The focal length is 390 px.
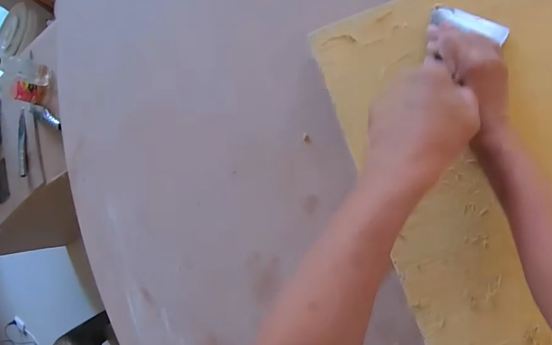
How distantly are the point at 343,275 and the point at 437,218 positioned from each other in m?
0.195

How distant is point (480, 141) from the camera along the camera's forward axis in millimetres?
348

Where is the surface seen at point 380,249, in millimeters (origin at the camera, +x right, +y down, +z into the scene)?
(81, 61, 292)

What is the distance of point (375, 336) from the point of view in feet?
1.493

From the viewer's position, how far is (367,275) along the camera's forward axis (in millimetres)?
289

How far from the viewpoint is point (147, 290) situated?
1.815 ft

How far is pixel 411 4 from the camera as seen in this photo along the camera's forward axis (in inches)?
17.41

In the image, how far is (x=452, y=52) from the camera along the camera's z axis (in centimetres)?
35.6

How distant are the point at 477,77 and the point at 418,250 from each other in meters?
0.210

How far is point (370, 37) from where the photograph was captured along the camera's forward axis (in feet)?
1.485

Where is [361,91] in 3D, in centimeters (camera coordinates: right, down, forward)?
(10.0, -9.8, 45.4)

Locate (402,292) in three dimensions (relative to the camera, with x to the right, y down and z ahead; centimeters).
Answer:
(14.8, 14.5, 43.3)

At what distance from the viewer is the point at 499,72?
34.4 cm

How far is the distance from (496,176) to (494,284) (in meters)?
0.157

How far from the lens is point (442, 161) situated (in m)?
0.292
